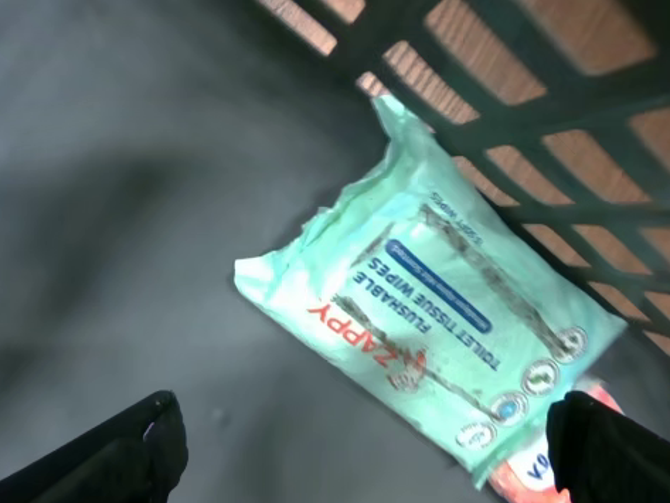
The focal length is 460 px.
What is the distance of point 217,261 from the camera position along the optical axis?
0.498 ft

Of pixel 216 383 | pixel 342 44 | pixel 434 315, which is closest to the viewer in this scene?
pixel 342 44

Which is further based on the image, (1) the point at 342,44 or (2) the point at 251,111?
(2) the point at 251,111

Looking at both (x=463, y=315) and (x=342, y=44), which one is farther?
(x=463, y=315)

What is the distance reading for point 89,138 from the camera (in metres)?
0.140

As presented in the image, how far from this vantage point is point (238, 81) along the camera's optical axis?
0.469 feet

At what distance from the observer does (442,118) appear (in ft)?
0.381

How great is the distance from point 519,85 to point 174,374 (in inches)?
5.26

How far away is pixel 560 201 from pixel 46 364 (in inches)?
6.25

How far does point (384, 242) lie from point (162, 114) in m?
0.077

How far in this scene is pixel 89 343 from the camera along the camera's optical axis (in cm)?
15.0

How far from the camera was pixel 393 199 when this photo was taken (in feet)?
0.414

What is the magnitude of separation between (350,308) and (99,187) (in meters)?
0.083

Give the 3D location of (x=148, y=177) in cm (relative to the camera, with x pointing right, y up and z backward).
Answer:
(-5.6, 2.2, -14.4)

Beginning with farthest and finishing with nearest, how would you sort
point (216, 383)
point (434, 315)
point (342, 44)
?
point (216, 383) > point (434, 315) > point (342, 44)

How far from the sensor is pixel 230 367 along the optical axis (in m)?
0.158

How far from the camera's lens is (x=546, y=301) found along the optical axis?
0.469 feet

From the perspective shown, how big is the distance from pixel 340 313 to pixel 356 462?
0.239ft

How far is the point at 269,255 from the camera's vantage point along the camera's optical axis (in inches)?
5.91

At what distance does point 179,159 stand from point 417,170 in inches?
2.87

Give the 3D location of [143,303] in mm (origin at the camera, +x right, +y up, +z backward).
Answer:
(-60, -17, -150)

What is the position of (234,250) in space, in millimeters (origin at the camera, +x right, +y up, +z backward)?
(-32, 0, -152)
